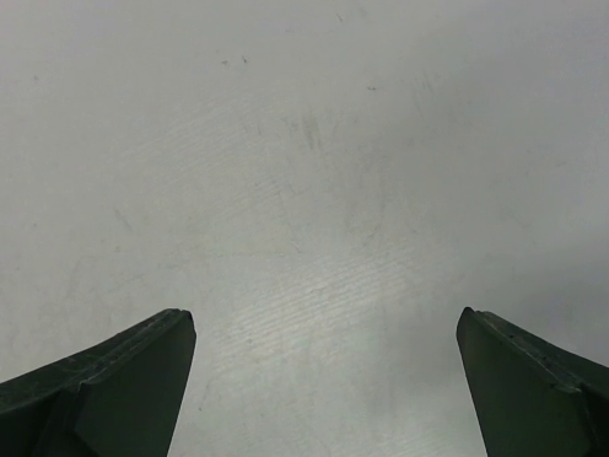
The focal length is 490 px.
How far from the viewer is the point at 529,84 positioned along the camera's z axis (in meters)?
0.32

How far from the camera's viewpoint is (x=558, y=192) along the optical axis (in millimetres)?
308

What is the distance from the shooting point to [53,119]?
428 mm

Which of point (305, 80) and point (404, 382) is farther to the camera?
point (305, 80)

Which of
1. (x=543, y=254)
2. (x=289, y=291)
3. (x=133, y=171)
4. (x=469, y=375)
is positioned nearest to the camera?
(x=469, y=375)

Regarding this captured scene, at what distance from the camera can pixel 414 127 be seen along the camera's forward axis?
1.117 feet

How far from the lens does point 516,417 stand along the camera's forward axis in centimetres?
10.1

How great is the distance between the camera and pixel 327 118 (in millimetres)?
359

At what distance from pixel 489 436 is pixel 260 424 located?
251mm

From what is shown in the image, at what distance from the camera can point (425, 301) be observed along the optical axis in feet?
1.05

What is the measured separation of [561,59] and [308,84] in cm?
17.6

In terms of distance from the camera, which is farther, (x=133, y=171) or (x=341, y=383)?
(x=133, y=171)

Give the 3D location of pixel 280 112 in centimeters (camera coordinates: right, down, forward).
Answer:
(-1.8, -8.7, 37.0)

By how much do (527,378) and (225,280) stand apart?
288mm

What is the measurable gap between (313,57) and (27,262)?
0.955 feet

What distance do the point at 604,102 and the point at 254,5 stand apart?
265 millimetres

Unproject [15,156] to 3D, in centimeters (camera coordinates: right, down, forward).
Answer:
(-25.2, -6.2, 43.4)

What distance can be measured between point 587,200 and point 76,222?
38.5 centimetres

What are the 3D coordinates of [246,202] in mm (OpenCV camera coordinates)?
(-43, -19, 368)

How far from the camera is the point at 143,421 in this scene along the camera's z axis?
0.355 feet

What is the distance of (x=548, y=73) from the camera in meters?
0.32

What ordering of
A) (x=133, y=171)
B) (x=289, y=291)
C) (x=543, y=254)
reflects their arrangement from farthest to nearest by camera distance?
(x=133, y=171), (x=289, y=291), (x=543, y=254)

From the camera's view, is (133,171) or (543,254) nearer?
(543,254)
